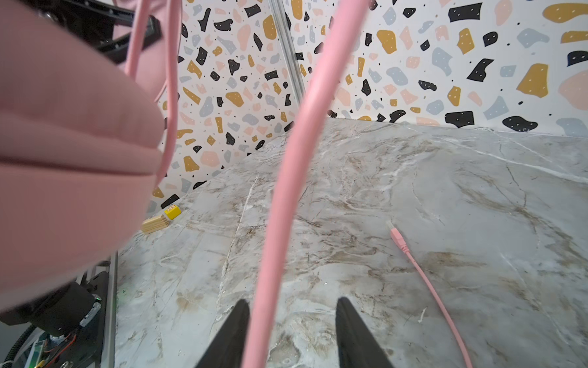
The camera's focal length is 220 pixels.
The depth of point (123, 257) is 0.49 m.
The depth of point (542, 74) is 0.38 m.
The depth of point (551, 71) is 0.37 m.
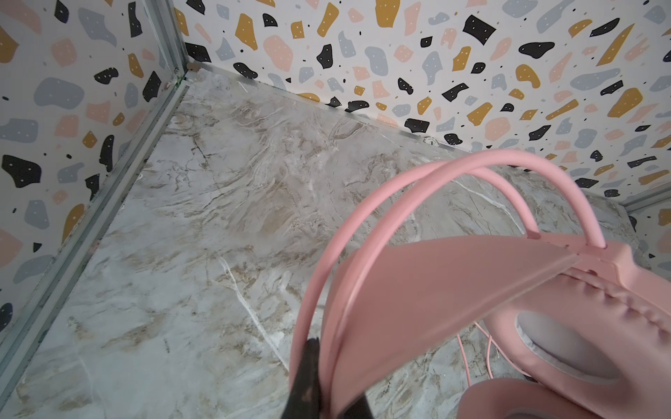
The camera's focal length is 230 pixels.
The depth of point (250, 124) is 0.45 m.
The depth of point (398, 147) is 0.52 m.
The depth of point (585, 44) is 0.39 m.
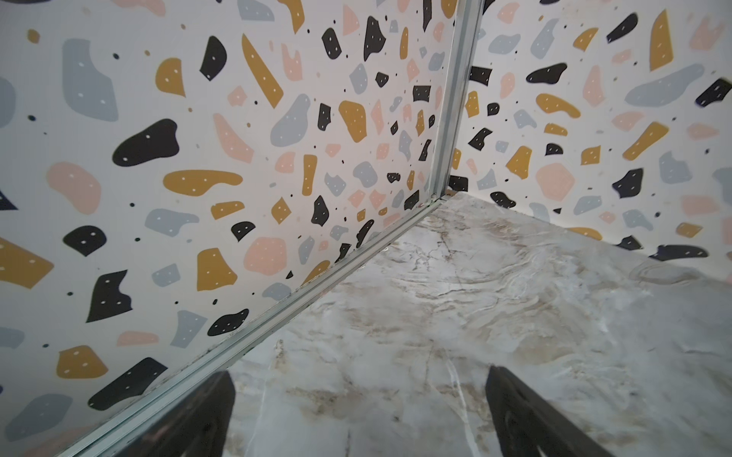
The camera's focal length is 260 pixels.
The depth of point (259, 261) is 0.32 m.
The depth of point (441, 317) is 0.29 m.
The depth of point (519, 88) is 0.43 m.
